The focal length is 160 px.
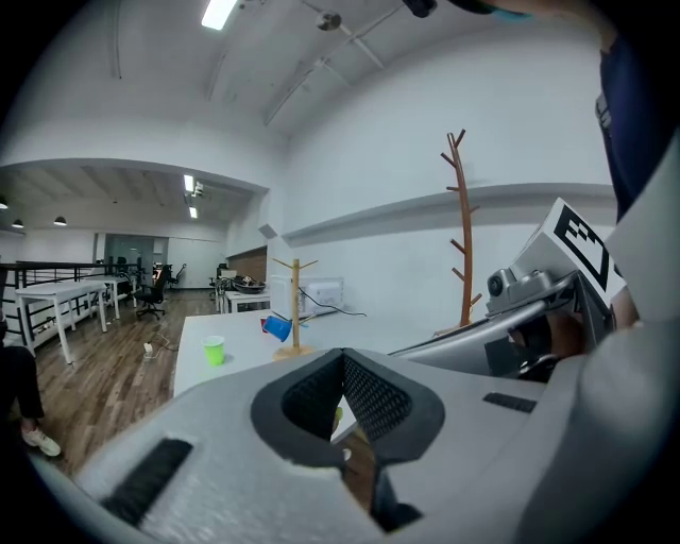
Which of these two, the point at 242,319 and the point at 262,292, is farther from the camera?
the point at 262,292

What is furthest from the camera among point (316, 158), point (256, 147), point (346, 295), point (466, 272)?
point (256, 147)

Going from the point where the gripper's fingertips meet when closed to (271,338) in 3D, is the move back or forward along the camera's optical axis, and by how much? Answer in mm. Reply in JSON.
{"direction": "forward", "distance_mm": 530}

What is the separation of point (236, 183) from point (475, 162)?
2376mm

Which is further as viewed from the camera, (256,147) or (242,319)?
(256,147)

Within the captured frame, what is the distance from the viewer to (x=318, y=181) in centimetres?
148.0

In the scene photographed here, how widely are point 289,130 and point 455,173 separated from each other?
2.42m

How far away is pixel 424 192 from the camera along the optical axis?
797 millimetres

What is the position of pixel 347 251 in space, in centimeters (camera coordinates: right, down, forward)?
(6.7, -16.0, 137.0)

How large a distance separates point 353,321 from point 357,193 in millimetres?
902

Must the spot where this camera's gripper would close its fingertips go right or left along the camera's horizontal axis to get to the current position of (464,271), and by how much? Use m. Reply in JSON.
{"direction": "right", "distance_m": 0.494}

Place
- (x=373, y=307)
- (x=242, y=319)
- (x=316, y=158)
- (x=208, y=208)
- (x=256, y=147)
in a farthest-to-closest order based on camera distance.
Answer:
(x=208, y=208), (x=256, y=147), (x=316, y=158), (x=373, y=307), (x=242, y=319)

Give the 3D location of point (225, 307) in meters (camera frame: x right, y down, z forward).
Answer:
(-1.597, 0.529, 1.951)

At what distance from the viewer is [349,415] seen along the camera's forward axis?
267 mm

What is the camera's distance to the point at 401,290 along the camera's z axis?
40.21 inches

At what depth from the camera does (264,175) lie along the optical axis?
1858 mm

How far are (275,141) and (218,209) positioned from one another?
12.827 ft

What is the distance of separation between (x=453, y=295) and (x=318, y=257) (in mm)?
1253

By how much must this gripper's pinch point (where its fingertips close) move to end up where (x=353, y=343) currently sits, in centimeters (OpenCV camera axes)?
(4.7, 25.6, 52.7)

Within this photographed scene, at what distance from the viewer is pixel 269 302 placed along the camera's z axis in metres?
2.14

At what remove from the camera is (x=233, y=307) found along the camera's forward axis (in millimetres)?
1423

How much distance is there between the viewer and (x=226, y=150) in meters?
1.46

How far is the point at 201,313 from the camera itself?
2786 mm

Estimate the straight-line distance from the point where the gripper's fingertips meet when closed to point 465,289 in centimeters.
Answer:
66.2

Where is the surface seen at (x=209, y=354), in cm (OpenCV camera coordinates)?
(-39.5, 25.7, 37.7)

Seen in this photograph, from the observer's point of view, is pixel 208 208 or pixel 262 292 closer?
pixel 262 292

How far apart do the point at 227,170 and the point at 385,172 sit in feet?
5.98
